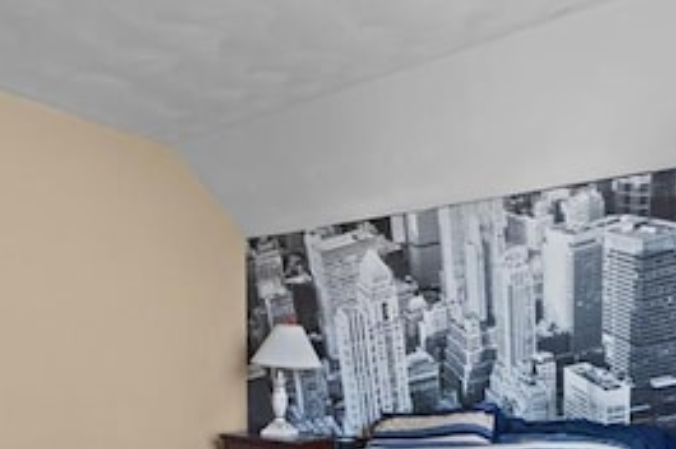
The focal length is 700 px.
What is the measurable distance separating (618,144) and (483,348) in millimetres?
1145

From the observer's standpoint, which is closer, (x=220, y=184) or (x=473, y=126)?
(x=473, y=126)

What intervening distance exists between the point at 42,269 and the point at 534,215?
8.20 feet

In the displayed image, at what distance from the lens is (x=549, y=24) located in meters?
3.02

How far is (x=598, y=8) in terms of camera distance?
293 cm

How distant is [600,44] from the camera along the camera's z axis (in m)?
3.06

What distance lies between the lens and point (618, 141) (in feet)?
11.2

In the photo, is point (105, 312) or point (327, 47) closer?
point (327, 47)

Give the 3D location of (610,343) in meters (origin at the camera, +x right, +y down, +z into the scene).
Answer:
(1.23, 0.58, 3.45)

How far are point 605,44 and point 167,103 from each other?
1.97 metres

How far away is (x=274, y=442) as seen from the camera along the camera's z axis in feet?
12.9

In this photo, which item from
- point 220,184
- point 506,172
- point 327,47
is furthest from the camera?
point 220,184

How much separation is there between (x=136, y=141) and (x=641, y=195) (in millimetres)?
2616

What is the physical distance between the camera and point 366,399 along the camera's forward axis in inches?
164

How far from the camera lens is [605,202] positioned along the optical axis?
3562mm

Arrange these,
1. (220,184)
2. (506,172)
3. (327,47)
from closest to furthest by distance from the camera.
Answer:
(327,47)
(506,172)
(220,184)

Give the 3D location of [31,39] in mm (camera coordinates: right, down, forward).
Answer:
(-1263, -747, 2830)

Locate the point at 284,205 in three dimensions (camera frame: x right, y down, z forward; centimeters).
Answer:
(-36, -10, 441)

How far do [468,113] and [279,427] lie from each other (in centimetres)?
207

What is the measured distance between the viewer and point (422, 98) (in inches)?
138

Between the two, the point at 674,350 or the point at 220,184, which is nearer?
the point at 674,350

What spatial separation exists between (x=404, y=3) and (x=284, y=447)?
7.90 feet

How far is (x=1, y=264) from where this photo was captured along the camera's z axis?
126 inches
